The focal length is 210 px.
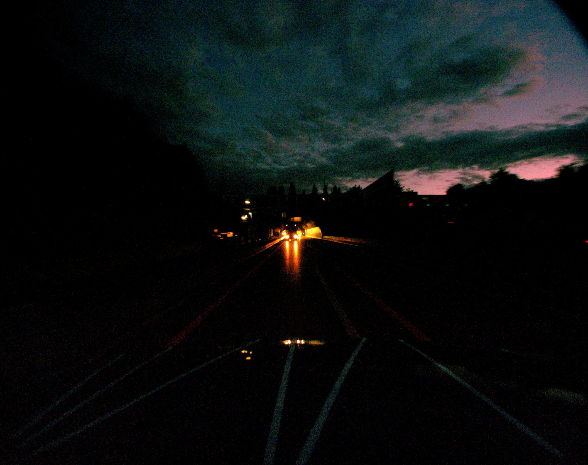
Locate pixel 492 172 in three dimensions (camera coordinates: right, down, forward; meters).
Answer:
(46.03, -14.47, 48.10)

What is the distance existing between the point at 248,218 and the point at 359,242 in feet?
98.6

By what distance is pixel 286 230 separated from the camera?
45.3m

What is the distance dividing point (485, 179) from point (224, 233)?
6031 centimetres

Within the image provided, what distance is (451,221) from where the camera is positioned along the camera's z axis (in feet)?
49.6

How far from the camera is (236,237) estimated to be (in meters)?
27.0

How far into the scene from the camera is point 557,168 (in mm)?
36170

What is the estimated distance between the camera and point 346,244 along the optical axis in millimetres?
24760

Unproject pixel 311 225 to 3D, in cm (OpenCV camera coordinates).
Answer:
(533, -309, 6858)

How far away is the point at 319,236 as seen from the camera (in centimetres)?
5202

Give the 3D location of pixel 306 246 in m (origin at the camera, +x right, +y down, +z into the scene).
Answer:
(1.30, 1.36, 23.94)

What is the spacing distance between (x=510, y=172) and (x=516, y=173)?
6.18ft

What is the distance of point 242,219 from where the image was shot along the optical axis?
47.5 meters

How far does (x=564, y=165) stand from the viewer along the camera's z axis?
38.8 metres

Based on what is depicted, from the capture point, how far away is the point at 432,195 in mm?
40015
